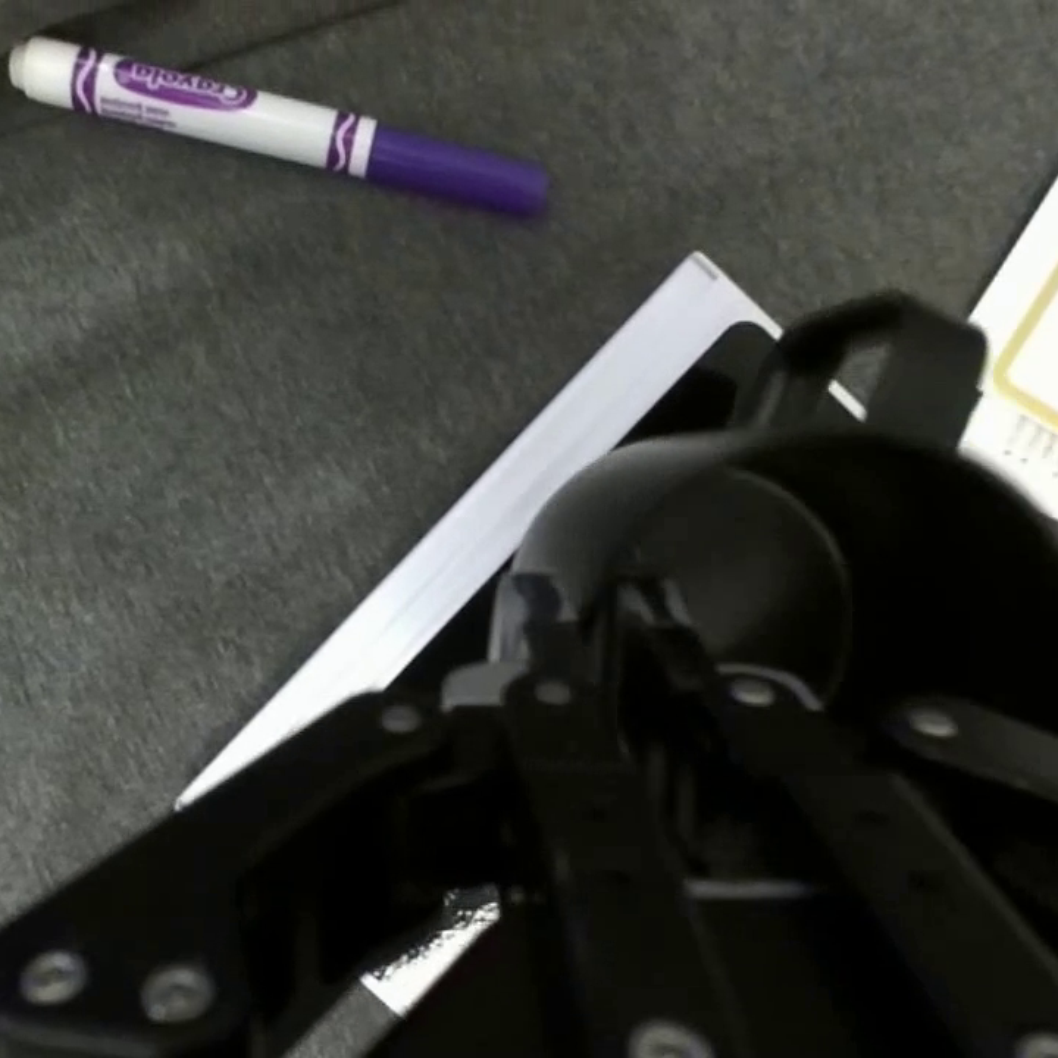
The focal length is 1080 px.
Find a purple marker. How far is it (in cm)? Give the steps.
Location: (108, 85)
Edge pixels: (9, 61), (545, 193)
Size in pixels = √((545 − 9)² + (193 − 61)²) = 552 px
Real size ≈ 14.1 cm
Depth = focal length × real size ÷ size in pixels = 1080 × 14.1 ÷ 552 = 27.6 cm
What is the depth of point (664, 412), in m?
0.271
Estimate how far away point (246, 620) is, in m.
0.295
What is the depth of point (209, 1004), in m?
0.085
